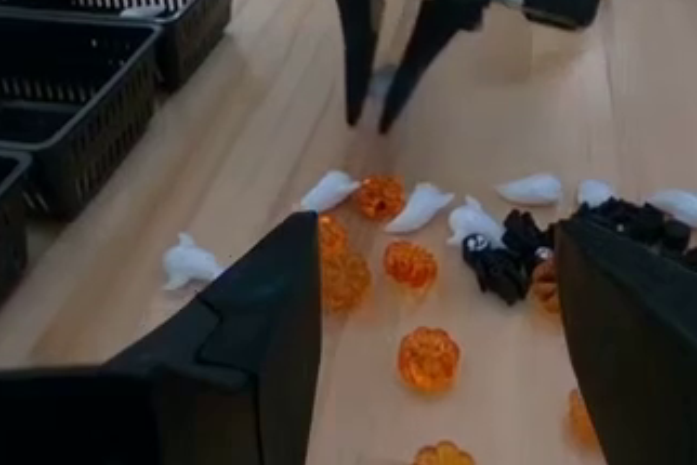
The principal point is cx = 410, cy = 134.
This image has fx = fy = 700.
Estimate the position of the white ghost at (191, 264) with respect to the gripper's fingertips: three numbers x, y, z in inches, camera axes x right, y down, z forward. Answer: (-3.9, 1.4, 7.1)
